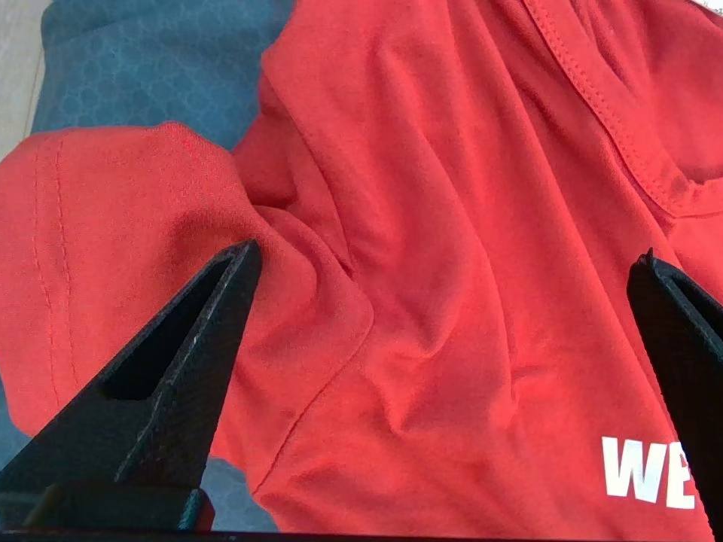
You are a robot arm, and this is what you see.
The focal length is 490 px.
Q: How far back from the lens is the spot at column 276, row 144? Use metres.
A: 0.158 metres.
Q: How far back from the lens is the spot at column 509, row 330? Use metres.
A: 0.173 metres.
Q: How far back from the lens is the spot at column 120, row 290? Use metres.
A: 0.135 metres.
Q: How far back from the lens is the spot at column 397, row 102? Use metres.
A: 0.159 metres.
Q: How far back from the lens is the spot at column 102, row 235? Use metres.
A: 0.133 metres.
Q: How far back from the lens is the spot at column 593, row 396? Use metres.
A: 0.177 metres.
